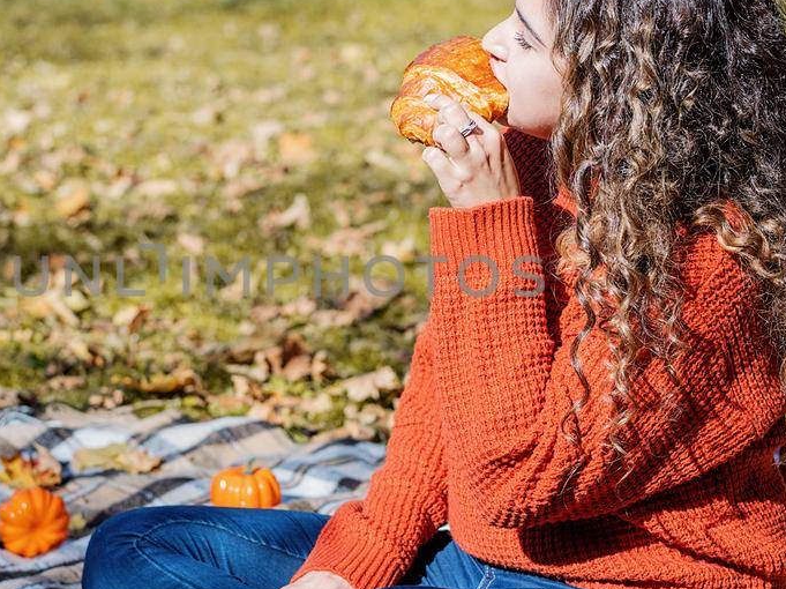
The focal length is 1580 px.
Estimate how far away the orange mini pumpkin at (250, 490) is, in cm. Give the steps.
Opposite edges: (210, 486), (281, 488)
True size ≈ 17.7 cm
Size in pixels = √((281 - 210)² + (488 - 486)²) = 71 px
Distance = focal length · true size / size in pixels = 1580 · 17.7 / 71 = 393.9 cm
